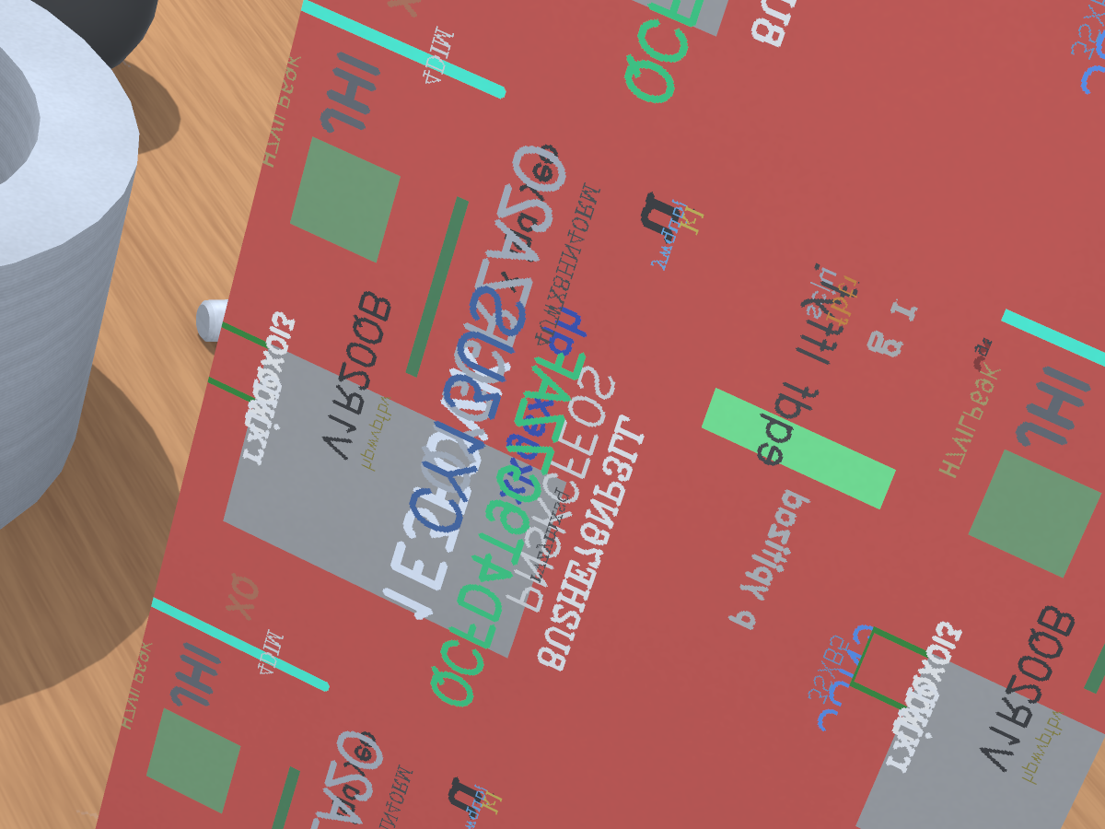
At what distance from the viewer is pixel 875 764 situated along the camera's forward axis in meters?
0.285

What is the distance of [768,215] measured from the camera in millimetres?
265

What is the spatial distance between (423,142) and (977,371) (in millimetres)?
55

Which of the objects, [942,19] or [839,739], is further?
[839,739]

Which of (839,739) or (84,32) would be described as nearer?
(839,739)

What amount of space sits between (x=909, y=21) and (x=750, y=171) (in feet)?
0.068

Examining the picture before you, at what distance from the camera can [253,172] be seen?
0.527m

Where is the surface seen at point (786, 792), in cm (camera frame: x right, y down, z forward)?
(2.3, 3.7, 29.1)

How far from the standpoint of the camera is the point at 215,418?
0.297m

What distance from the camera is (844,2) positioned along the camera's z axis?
0.832 ft

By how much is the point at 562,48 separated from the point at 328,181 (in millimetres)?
29

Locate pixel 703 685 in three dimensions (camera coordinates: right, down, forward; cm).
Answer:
(1.5, 2.6, 28.9)

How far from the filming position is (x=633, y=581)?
287 millimetres

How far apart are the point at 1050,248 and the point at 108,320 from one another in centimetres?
24.6

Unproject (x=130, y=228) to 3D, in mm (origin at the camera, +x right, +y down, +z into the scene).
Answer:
(-71, -31, 500)

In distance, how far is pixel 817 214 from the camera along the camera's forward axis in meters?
0.263

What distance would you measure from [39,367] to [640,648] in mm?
146

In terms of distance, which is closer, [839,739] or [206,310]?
[839,739]

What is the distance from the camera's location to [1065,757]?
0.277m

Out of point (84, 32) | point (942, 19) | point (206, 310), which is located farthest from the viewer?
point (84, 32)

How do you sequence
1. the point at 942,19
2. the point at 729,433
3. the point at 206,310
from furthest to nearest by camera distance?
the point at 206,310
the point at 729,433
the point at 942,19

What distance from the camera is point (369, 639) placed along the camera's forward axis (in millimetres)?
302

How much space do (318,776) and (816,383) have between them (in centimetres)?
7.6
